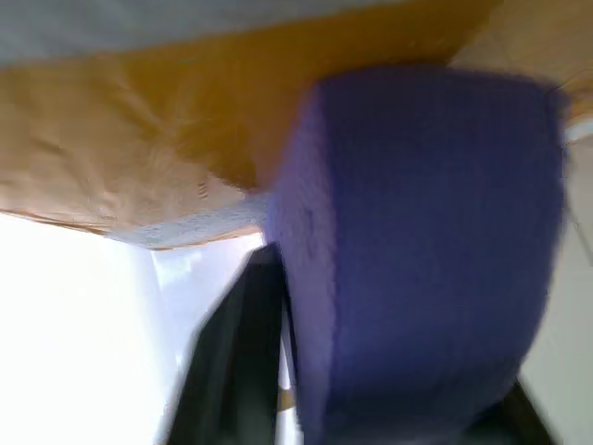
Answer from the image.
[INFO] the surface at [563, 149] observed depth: 2.1 in
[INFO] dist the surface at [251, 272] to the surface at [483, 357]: 1.8 in
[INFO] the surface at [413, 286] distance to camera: 2.1 in
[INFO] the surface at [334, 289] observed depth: 2.1 in
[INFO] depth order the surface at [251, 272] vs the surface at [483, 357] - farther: the surface at [251, 272]
